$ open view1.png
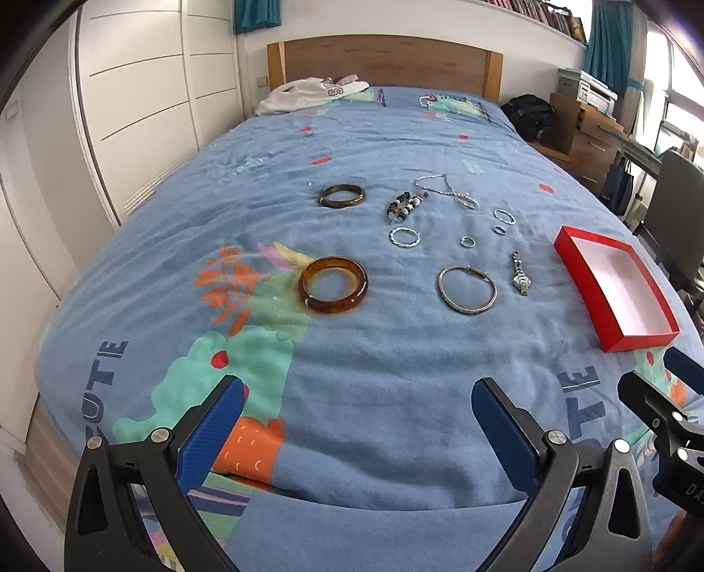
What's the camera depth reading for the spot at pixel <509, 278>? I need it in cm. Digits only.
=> 30.0
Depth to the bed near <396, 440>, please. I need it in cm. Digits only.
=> 18.8
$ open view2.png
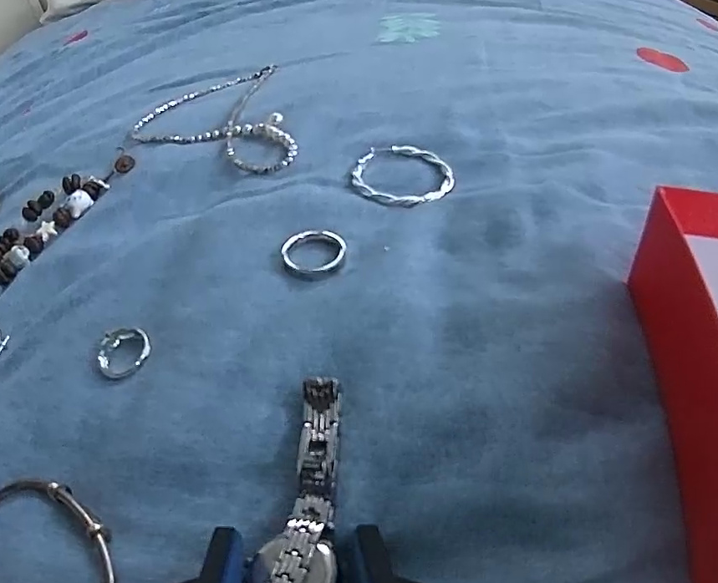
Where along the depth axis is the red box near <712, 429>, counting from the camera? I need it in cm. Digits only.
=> 9.2
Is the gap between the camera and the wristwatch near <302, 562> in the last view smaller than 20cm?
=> yes
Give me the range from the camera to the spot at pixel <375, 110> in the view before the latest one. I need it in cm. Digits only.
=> 101.3
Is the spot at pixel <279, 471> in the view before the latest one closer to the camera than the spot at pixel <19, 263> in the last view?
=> yes
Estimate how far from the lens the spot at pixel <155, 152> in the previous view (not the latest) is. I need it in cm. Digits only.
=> 83.7
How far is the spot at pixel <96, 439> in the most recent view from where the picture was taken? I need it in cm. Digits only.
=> 13.5
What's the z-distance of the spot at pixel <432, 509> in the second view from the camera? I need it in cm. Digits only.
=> 10.8
